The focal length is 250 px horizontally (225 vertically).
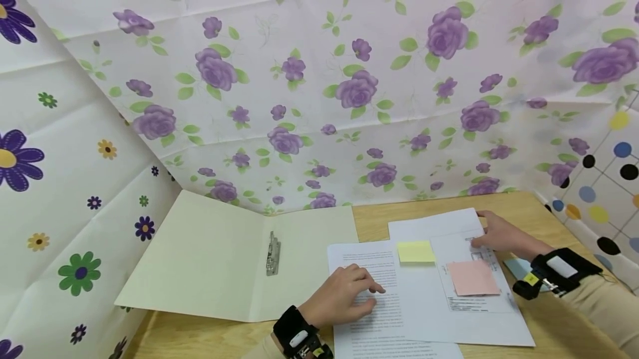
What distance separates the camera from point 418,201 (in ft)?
2.37

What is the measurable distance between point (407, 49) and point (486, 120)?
27.3 cm

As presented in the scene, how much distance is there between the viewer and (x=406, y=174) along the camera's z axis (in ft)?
2.16

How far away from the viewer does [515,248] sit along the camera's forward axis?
45.1 cm

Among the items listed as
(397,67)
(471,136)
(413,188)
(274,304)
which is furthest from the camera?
(413,188)

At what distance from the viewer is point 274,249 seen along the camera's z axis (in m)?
0.64

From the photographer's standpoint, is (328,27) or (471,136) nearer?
(328,27)

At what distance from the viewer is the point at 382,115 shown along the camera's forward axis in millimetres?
543

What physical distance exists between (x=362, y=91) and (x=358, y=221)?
37.7 centimetres

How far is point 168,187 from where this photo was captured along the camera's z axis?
2.128ft

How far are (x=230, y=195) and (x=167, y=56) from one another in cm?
40.5

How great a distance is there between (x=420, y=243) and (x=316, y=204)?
0.30m

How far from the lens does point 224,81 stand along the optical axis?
513 millimetres

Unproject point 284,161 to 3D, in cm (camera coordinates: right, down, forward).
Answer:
(-9.8, -5.4, 64.2)

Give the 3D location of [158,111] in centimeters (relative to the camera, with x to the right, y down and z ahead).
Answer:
(-34.6, -16.2, 52.0)

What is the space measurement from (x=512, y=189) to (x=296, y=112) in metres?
0.64

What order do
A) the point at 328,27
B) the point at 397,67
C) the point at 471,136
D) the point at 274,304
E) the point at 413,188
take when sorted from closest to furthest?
the point at 328,27
the point at 397,67
the point at 274,304
the point at 471,136
the point at 413,188

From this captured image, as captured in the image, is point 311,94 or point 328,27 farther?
point 311,94

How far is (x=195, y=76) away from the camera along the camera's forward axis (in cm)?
50.8

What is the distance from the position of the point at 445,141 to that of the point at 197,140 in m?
0.60

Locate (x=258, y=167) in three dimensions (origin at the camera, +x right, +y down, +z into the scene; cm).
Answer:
(-16.7, -3.9, 65.5)

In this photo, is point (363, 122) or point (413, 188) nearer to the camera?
point (363, 122)

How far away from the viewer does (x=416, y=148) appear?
0.60 metres
